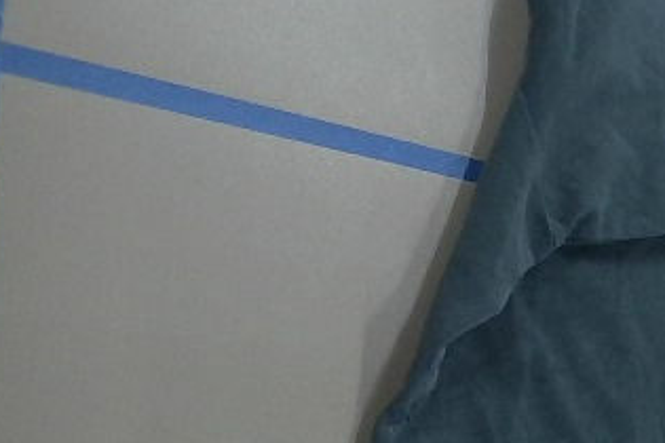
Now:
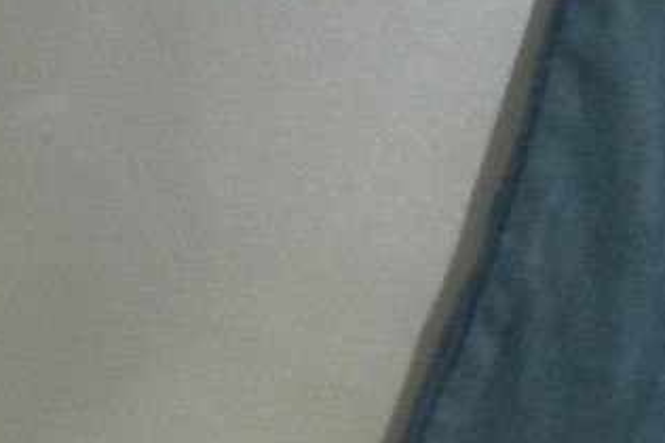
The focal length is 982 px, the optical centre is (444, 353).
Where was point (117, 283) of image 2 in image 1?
out of view
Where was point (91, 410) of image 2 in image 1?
out of view
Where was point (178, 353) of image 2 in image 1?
out of view
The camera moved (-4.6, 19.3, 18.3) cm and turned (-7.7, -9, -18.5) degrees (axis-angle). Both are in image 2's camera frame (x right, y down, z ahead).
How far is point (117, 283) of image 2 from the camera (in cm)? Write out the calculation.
In image 1: out of view, so can't triangulate
Depth by eye: about 13.6 cm
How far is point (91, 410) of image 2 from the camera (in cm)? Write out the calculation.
In image 1: out of view, so can't triangulate
Depth by eye: about 13.7 cm
